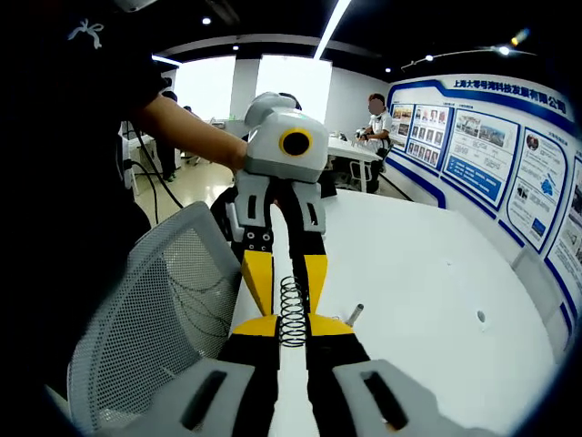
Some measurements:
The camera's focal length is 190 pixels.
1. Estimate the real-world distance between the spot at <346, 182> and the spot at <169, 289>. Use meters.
roughly 2.654 meters
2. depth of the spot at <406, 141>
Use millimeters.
The depth is 3077 millimeters.
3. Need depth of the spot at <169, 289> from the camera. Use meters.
Somewhere near 0.224 meters.
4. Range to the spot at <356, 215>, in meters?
0.636 meters.
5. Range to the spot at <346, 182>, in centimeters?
About 261.1 centimeters from the camera.
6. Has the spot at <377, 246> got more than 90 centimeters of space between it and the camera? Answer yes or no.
No
